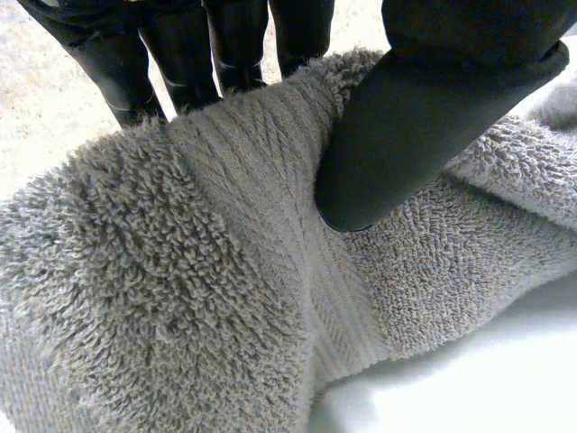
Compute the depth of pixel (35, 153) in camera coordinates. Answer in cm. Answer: About 58.2 cm
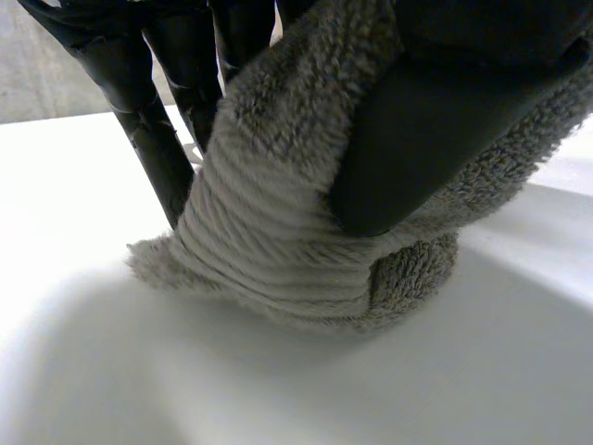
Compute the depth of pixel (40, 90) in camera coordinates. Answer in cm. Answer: About 50.4 cm
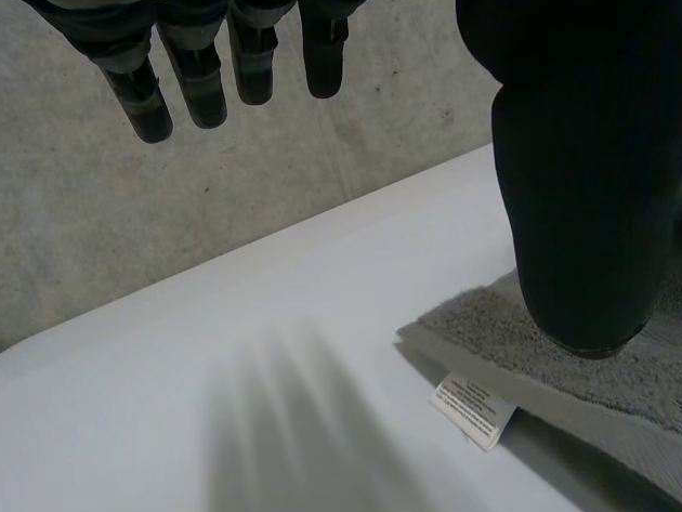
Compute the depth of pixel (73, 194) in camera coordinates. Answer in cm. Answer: About 57.1 cm
